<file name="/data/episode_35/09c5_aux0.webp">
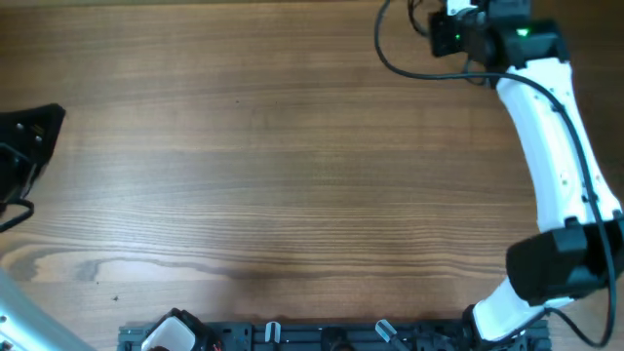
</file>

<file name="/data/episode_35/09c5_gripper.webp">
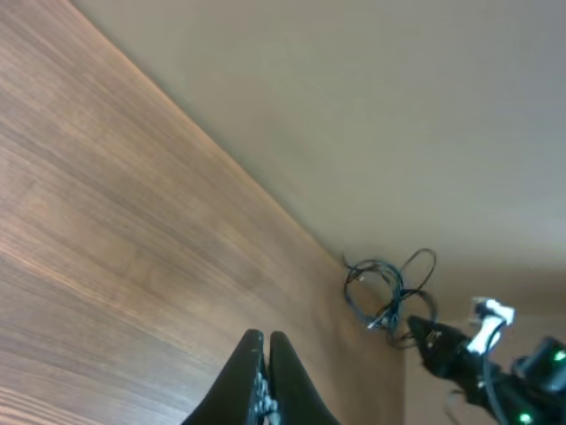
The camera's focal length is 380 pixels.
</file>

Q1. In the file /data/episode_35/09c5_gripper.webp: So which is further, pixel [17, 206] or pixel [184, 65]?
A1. Pixel [184, 65]

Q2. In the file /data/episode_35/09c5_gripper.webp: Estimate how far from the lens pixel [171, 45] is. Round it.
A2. Around 62 centimetres

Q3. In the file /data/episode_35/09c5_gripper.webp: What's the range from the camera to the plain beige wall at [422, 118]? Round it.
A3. Around 63 centimetres

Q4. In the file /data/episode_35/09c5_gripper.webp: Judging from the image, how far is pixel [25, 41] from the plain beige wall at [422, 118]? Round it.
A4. Around 60 centimetres

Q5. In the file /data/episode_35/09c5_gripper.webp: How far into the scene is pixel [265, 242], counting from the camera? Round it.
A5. Around 80 centimetres

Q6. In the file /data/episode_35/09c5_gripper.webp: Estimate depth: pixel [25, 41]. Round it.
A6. Around 50 centimetres

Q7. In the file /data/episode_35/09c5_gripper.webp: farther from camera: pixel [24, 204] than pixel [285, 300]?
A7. No

